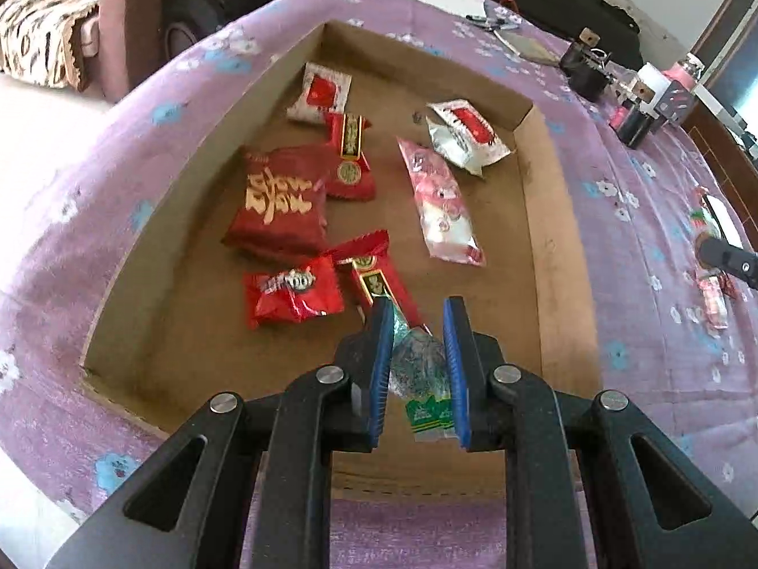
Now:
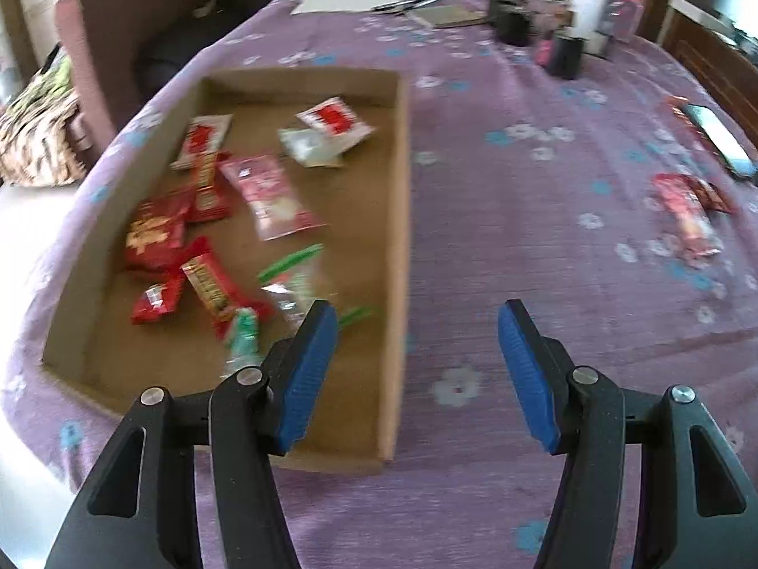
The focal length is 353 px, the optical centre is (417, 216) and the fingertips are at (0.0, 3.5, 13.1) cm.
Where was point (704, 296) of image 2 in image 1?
[716, 360]
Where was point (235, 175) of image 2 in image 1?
[409, 162]
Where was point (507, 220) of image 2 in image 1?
[606, 269]
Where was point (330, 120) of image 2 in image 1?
[470, 125]
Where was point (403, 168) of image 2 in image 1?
[568, 204]
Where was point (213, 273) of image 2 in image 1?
[392, 278]
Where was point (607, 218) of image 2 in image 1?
[663, 283]
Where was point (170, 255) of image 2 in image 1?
[318, 235]
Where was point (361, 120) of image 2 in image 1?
[497, 136]
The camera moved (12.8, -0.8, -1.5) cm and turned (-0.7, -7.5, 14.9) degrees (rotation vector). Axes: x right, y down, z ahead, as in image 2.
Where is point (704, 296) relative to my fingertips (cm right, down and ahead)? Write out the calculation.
Match in image 1: (716, 360)
Lens distortion: too large to triangulate
Depth ≈ 21.1 cm
Right of the camera ≈ 23.5 cm
Down from the camera ≈ 6.5 cm
Offset = (right, down, depth) - fingertips = (23.5, 6.5, 21.1) - (0.0, 3.5, 13.1) = (23.5, 3.0, 8.0) cm
Would the fingertips close on that exact spot? no
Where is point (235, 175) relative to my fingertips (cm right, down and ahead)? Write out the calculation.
Match in image 1: (409, 162)
Lens distortion: too large to triangulate
Depth ≈ 22.2 cm
Right of the camera ≈ -12.7 cm
Down from the camera ≈ -2.9 cm
Offset = (right, down, depth) - fingertips = (-12.7, -2.9, 22.2) - (0.0, 3.5, 13.1) = (-12.7, -6.4, 9.1) cm
Would the fingertips close on that exact spot? no
